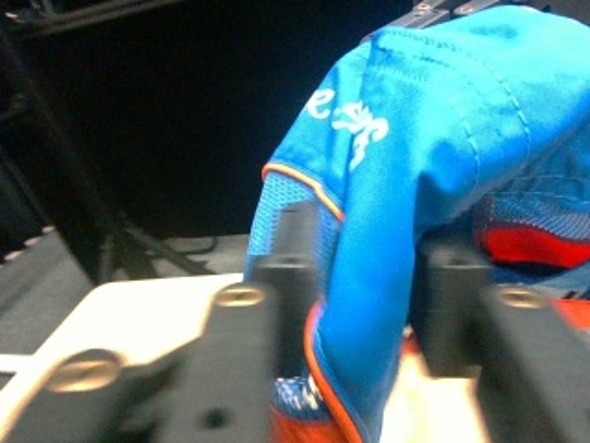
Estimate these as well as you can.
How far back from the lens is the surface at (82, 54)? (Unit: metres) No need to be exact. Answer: 1.3 m
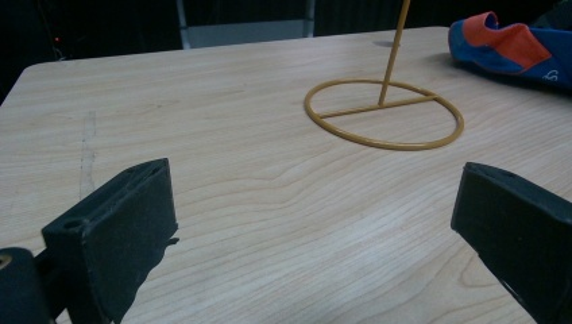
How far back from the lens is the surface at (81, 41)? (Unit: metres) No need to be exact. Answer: 1.6 m
